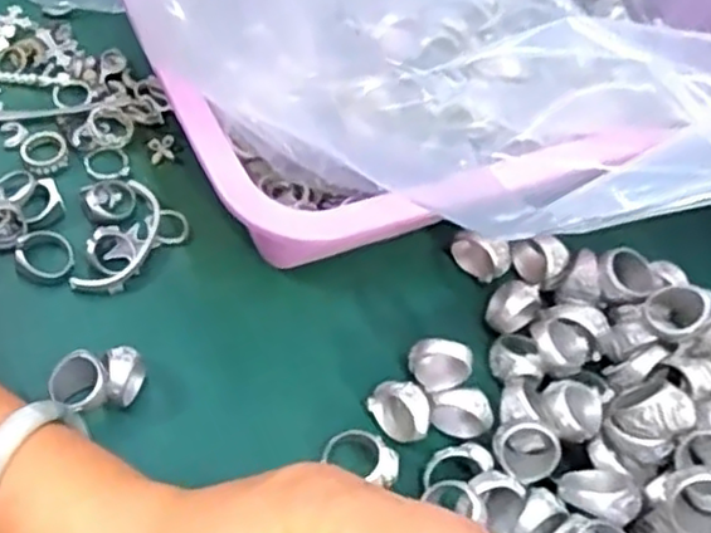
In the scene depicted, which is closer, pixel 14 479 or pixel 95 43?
pixel 14 479

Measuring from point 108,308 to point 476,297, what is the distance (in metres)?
0.17

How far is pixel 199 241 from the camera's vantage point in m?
0.38

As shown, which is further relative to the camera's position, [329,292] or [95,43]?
[95,43]

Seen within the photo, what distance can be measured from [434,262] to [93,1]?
23.6 centimetres

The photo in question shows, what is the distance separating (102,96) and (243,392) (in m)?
0.18

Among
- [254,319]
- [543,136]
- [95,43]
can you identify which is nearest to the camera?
[543,136]

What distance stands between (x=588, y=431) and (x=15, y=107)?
0.31 meters

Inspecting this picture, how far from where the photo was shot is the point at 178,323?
36.2 centimetres

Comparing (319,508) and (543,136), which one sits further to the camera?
(543,136)

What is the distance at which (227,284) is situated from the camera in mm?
378

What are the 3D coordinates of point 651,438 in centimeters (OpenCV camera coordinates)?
(10.8, 6.6, 35.0)

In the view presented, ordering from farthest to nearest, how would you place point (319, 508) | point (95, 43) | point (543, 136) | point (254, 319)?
point (95, 43) > point (254, 319) > point (543, 136) > point (319, 508)

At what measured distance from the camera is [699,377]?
36.2 centimetres

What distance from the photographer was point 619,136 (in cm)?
31.9

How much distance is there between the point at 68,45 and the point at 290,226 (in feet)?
0.67

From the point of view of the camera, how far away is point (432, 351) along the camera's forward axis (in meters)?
0.36

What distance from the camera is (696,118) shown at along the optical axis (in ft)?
1.03

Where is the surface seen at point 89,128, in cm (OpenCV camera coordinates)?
(-13.4, -7.0, 39.6)

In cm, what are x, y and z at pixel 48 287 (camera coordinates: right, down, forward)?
(-13.9, 1.0, 35.2)

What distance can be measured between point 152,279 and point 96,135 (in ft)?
0.28

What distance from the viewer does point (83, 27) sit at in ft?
1.42

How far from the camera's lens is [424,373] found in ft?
1.21
